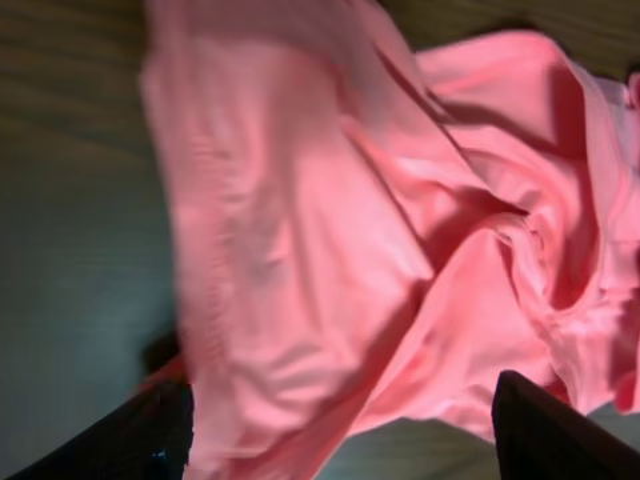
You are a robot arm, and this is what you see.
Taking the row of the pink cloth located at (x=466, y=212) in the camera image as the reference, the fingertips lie below it.
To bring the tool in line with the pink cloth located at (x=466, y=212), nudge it right.
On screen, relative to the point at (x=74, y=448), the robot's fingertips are higher.
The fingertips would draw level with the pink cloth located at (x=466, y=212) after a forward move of 13.8cm.
